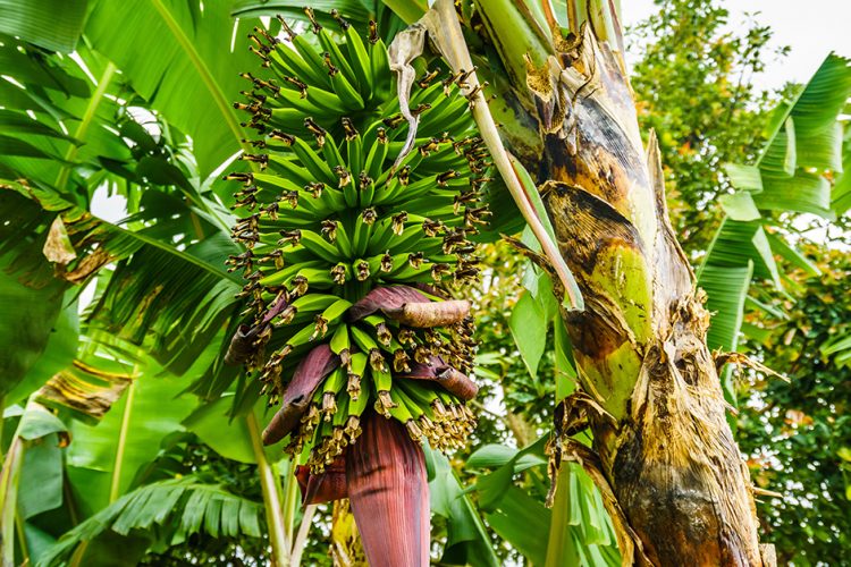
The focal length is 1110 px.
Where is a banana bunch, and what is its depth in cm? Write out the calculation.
Pixel: (355, 243)
Opposite edges: (335, 15), (355, 440)
Size in the image = sqrt((355 - 335)^2 + (440 - 15)^2) = 425 px
True size: about 70.0 cm
Distance from the camera = focal length * true size / size in the image = 1110 * 70.0 / 425 = 182.8 cm
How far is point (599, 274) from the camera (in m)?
1.90
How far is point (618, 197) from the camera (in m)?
1.93
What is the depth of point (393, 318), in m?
1.70
